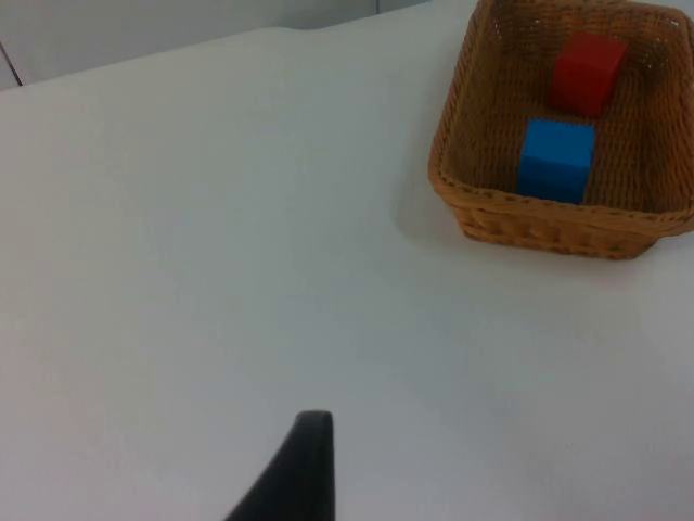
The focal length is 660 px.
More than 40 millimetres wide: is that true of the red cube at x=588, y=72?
Yes
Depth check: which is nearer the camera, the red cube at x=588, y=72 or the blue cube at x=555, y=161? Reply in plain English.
The blue cube sits closer.
